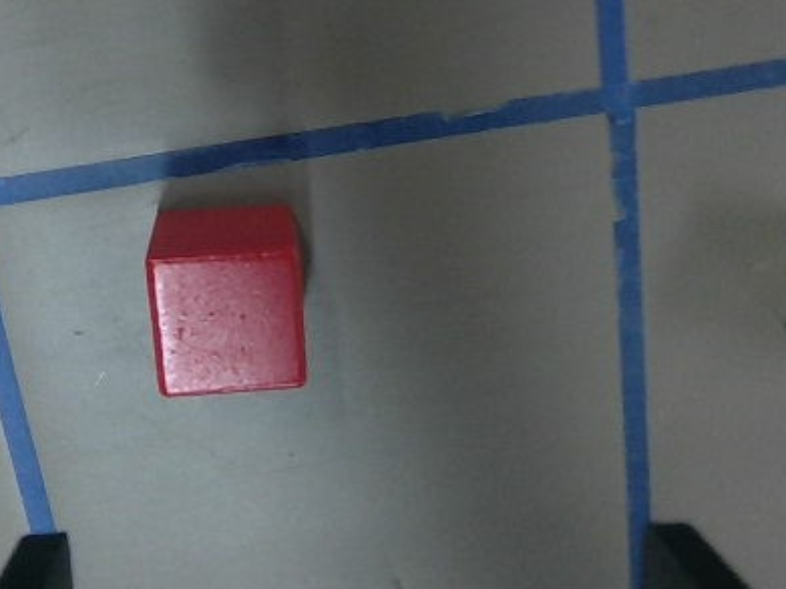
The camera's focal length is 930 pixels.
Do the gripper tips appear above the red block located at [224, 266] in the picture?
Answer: No.
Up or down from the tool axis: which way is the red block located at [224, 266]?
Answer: The gripper should go up.
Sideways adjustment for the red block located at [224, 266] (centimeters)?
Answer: My estimate is 3.0 centimeters left.
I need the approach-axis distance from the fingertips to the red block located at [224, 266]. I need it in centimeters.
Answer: Approximately 13.1 centimeters.
